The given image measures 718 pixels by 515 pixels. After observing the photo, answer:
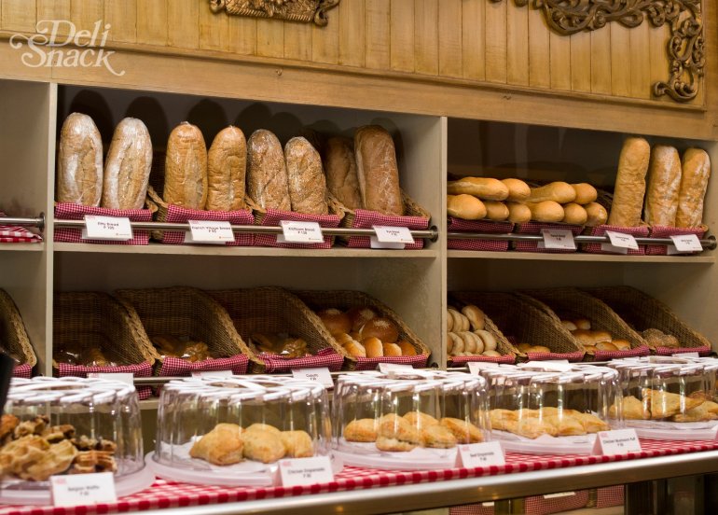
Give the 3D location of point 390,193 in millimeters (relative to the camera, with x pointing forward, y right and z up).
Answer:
(3016, 105, 214)

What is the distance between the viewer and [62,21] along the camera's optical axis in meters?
2.49

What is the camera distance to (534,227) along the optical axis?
321 centimetres

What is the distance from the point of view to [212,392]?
4.98 ft

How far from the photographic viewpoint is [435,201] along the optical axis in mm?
3031

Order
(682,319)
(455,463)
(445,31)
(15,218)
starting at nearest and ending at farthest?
(455,463) → (15,218) → (445,31) → (682,319)

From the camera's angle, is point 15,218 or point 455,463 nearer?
point 455,463

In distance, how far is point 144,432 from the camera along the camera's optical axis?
8.68 feet

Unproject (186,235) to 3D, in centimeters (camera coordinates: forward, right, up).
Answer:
(265, -51, 6)

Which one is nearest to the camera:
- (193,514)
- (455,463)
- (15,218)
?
(193,514)

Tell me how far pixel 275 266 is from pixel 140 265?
498mm

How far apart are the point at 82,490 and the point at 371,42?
1939 millimetres

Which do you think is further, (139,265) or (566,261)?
(566,261)

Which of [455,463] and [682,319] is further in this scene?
[682,319]

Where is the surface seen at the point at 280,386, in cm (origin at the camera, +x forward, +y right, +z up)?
(157, -14, -22)

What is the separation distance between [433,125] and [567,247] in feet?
2.21

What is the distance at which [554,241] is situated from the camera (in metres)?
3.23

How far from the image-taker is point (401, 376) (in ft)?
5.67

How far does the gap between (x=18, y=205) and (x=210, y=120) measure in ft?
2.37

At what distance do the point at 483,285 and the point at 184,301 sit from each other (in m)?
1.25

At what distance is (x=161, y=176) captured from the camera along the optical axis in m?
2.98

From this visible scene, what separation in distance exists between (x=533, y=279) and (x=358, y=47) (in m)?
1.40

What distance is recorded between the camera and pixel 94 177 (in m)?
2.57
